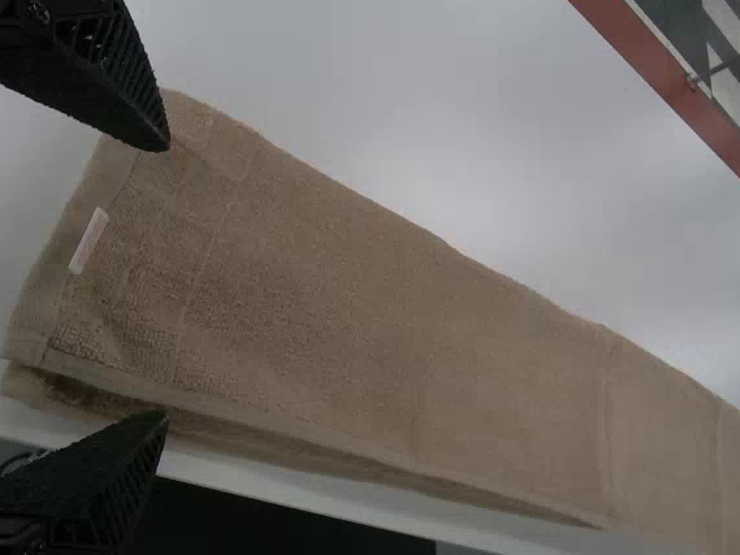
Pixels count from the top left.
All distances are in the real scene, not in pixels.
The estimated distance from pixel 541,56 to pixel 617,497 is 429 mm.
The estimated distance from pixel 303,46 to pixel 151,200 is 172 mm.
The estimated distance from pixel 596,528 to pixel 311,99 is 382 mm.
The range from the camera to pixel 596,528 is 389 mm.
Measured from the camera, pixel 617,497 is 411 mm away.
In this photo, of pixel 255,475 and pixel 311,99, the one closer to the camera is pixel 255,475.
